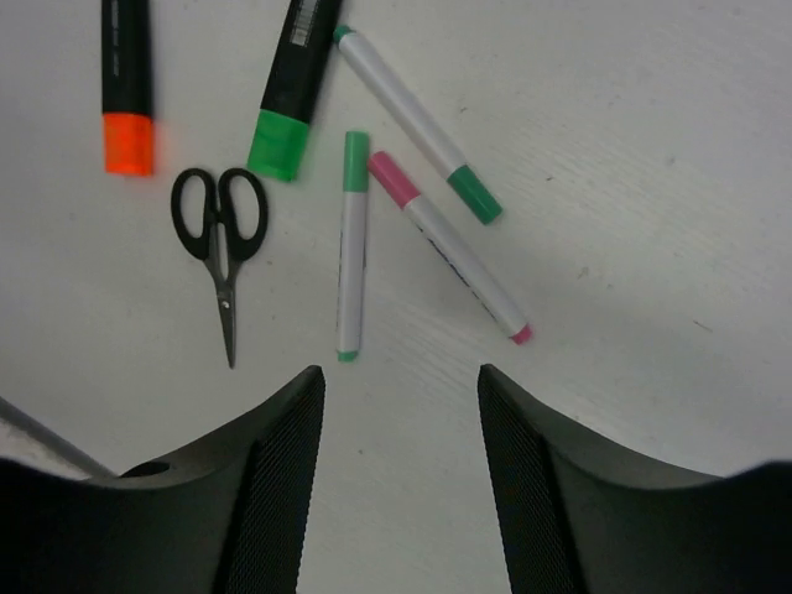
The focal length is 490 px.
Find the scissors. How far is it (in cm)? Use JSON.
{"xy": [204, 246], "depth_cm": 27.7}
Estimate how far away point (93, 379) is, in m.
0.32
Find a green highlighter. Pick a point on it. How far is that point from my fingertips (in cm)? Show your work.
Where the fingertips would meet: pixel (401, 363), depth ~ 14.9 cm
Green highlighter: pixel (306, 36), depth ~ 23.5 cm
Forward = object depth - fingertip depth = 23.5 - 14.9 = 8.6 cm
Right of the fingertips ~ -4.7 cm
Down from the fingertips ~ -14.9 cm
Distance = sqrt(forward**2 + right**2 + down**2) = sqrt(8.6**2 + (-4.7)**2 + (-14.9)**2) = 17.8 cm
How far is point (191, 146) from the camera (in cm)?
27.2
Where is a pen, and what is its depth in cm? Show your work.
Position in the image: (397, 185)
Edge pixels: (374, 155), (528, 338)
Apparent size = sqrt((528 - 374)**2 + (338 - 155)**2) = 239 px
Actual size ~ 12.2 cm
Distance = focal length * actual size / apparent size = 490 * 12.2 / 239 = 25.0 cm
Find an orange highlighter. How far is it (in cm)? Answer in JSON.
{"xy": [128, 111], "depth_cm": 26.1}
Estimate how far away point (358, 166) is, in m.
0.25
